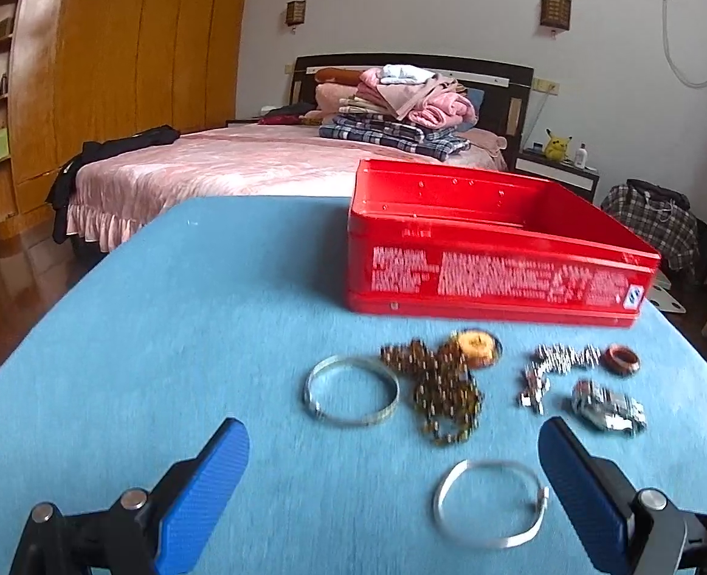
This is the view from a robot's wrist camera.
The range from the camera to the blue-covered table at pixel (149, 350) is 0.209 meters.
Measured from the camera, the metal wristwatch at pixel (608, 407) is 0.158 meters away.
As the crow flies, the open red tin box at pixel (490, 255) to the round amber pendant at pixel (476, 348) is 0.060 meters.
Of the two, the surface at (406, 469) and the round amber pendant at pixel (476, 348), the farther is the round amber pendant at pixel (476, 348).
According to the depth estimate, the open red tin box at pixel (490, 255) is 0.227 meters from the camera.
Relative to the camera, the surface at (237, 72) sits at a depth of 3.303 meters.
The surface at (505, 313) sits 0.247 meters from the camera.
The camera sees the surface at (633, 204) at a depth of 1.649 meters.
